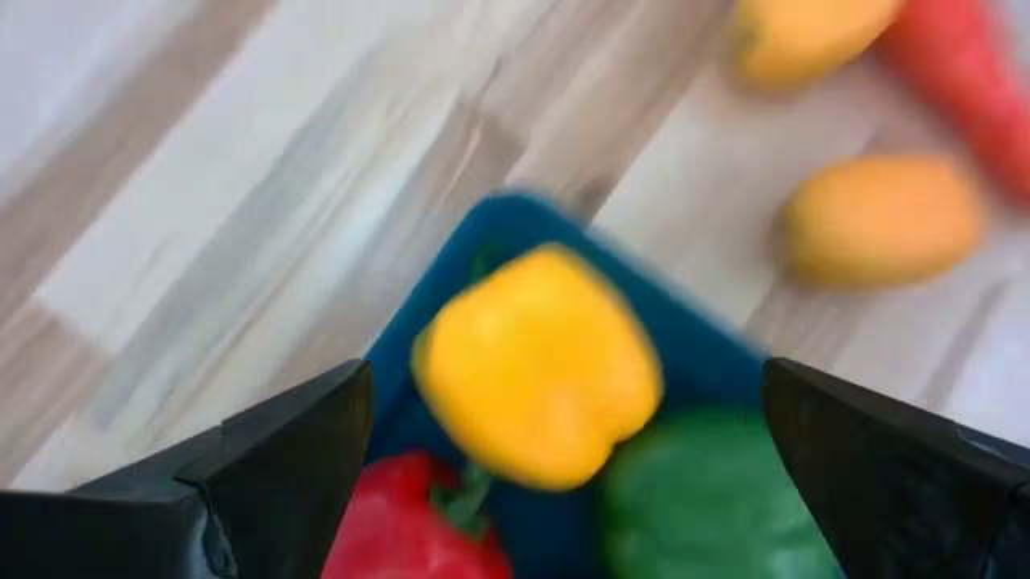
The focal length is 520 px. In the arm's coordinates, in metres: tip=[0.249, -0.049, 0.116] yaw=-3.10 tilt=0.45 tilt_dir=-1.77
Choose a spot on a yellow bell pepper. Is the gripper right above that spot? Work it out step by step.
Yellow bell pepper: pixel (539, 369)
Spot straight below the gripper: (532, 371)
Error right in the picture: about 0.002 m
Error up in the picture: about 0.001 m
Picture right, in the arm's axes = (cos(yaw), sin(yaw)) = (cos(-3.10), sin(-3.10)) = (-0.999, -0.042)
Picture up, in the arm's axes = (-sin(yaw), cos(yaw)) = (0.042, -0.999)
Move = error right * picture right + error up * picture up = 0.002 * (-0.999, -0.042) + 0.001 * (0.042, -0.999) = (-0.002, -0.001) m
Goal = tip + move = (0.249, -0.049) + (-0.002, -0.001) = (0.247, -0.050) m
Distance to move = sqrt((-0.002)^2 + (-0.001)^2) = 0.002 m
Lined up (within 0.02 m)? 0.002 < 0.02, so yes
